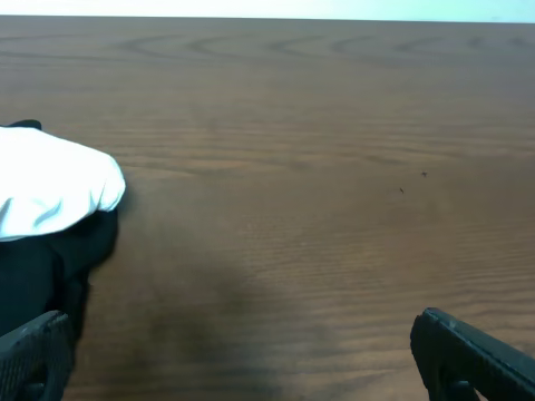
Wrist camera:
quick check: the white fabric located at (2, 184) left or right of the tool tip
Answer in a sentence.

I'm going with left.

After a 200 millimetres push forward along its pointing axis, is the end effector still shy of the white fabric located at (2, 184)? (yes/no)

No

